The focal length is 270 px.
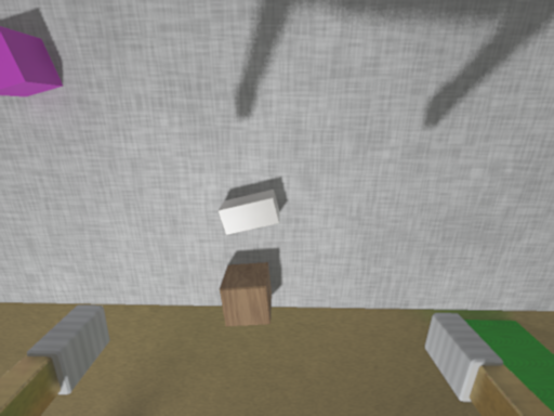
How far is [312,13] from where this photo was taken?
0.168 meters

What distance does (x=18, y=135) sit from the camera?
0.642 feet

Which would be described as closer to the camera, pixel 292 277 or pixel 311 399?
pixel 292 277

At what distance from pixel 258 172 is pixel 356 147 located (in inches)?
2.93

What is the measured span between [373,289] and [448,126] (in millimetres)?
142

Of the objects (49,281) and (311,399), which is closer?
(49,281)

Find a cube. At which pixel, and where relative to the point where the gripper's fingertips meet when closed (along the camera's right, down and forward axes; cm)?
(25,65), offset (-14.7, -12.3, 7.1)

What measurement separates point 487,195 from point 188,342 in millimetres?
1577

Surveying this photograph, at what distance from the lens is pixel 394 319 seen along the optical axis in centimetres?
137.2

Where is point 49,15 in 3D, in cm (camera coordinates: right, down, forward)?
(-14.5, -12.2, 17.0)

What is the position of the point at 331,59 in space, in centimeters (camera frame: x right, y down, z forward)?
(3.6, -9.8, 17.6)

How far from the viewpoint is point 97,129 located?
19.3cm

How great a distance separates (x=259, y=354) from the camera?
1467 mm

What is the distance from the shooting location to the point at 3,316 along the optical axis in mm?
1406

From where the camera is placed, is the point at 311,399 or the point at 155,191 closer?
the point at 155,191

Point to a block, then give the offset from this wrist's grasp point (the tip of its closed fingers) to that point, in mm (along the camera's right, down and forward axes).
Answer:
(249, 212), offset (-17, -35, 102)

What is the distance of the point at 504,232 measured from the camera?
0.215m

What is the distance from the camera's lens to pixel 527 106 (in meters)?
0.184

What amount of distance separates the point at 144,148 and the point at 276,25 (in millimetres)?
124
